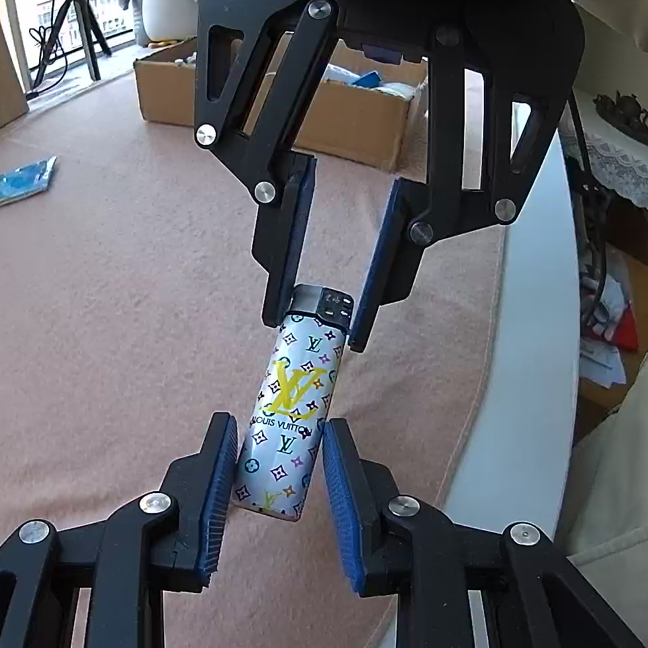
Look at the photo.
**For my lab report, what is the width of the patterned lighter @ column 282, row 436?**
0.8 inches

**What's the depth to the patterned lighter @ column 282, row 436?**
4.2 inches

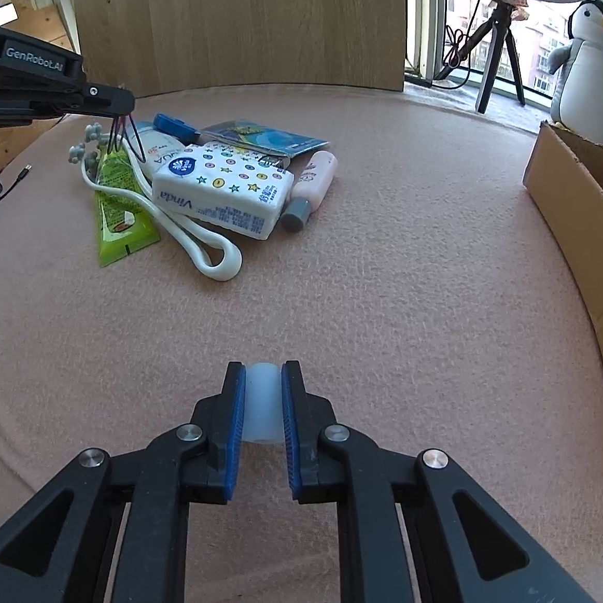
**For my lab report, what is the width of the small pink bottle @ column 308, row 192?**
0.8 inches

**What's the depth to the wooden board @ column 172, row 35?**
14.5 inches

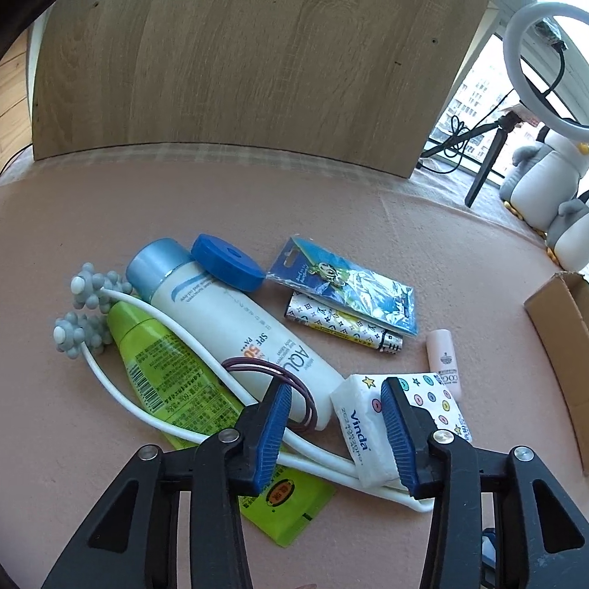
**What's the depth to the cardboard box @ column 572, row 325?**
8.9 inches

